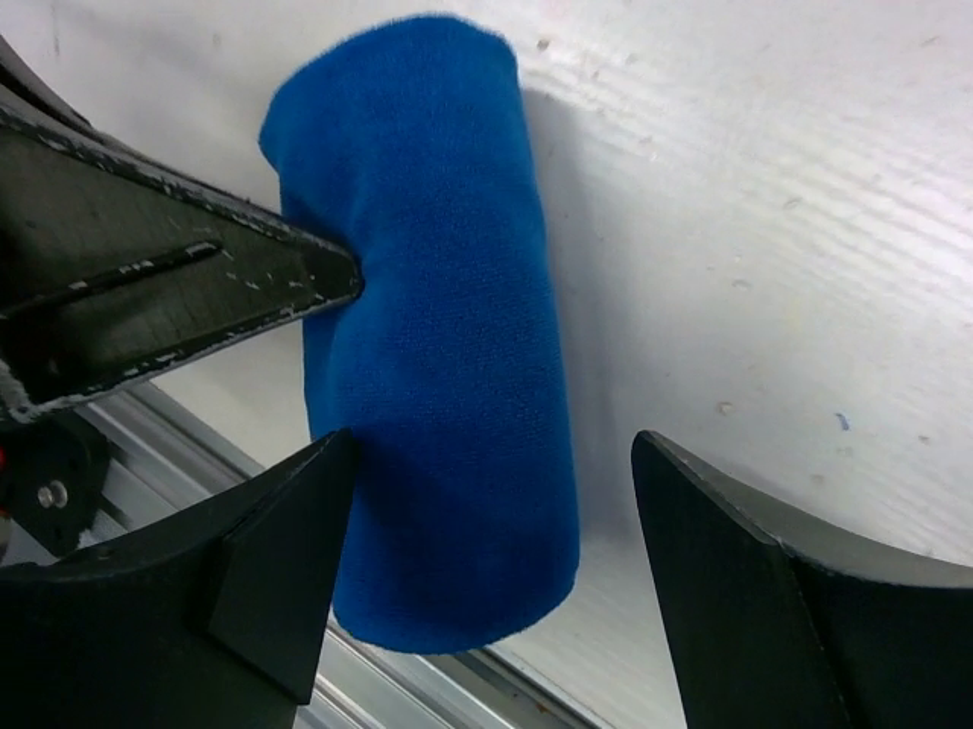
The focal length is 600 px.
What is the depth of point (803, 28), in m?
0.154
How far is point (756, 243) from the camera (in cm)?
16.5
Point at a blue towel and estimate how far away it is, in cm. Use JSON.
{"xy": [393, 140], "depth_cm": 14.7}
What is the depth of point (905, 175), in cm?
15.0
